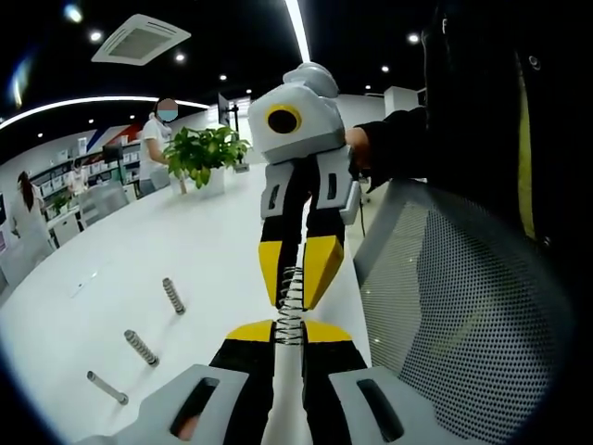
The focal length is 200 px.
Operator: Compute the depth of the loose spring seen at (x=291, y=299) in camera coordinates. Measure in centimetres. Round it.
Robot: 12 centimetres
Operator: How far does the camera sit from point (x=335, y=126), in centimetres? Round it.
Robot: 14 centimetres
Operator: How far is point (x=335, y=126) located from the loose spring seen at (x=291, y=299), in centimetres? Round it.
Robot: 13 centimetres
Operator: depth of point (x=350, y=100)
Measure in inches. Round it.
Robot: 172 inches
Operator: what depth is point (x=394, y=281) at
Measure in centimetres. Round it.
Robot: 24 centimetres
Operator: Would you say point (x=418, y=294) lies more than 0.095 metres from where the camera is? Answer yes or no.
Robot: yes
